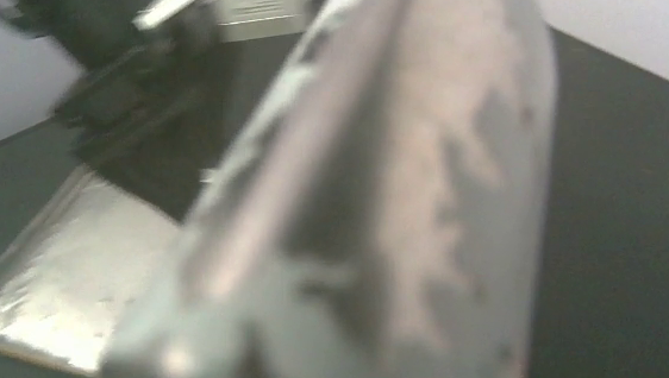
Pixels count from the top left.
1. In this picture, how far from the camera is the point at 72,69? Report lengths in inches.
23.0 in.
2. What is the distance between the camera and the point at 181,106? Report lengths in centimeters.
23.5 cm.
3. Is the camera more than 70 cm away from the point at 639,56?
No.
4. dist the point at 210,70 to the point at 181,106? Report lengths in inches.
0.9 in.
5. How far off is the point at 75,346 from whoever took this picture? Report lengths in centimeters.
36.1 cm.
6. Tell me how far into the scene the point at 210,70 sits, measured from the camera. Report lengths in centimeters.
24.2 cm.
